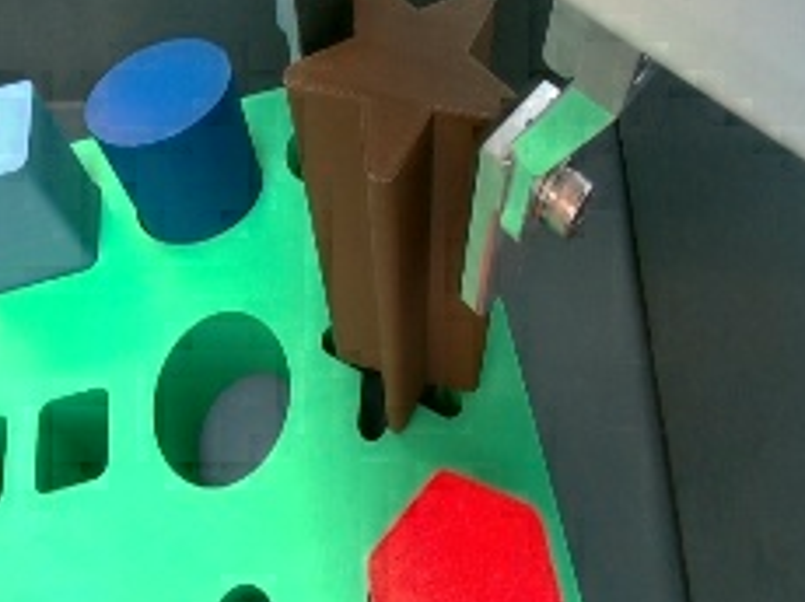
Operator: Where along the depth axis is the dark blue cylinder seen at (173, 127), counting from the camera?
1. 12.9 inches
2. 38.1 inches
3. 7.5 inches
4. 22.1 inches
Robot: 3
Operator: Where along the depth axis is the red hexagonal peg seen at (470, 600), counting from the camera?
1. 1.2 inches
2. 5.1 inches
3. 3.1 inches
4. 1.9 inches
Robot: 2
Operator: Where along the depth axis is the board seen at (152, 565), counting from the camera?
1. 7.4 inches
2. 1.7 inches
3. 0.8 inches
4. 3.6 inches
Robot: 1
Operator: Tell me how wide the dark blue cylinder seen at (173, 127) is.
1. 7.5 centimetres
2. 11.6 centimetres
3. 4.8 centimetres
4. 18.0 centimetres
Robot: 3
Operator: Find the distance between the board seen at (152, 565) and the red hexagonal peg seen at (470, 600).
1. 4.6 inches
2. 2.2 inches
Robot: 1
